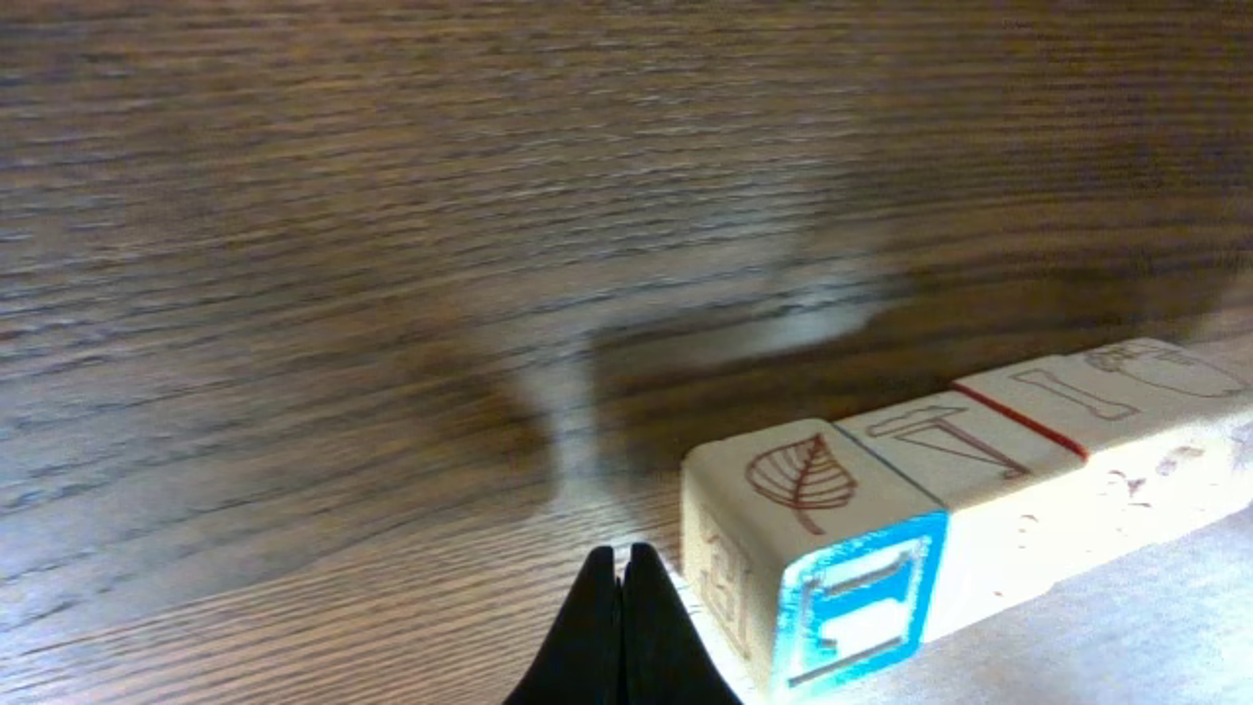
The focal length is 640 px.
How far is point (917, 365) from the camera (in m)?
0.126
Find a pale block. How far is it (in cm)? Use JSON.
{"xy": [811, 527], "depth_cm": 9.1}
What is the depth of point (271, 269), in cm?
7.7
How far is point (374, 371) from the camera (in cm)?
8.6
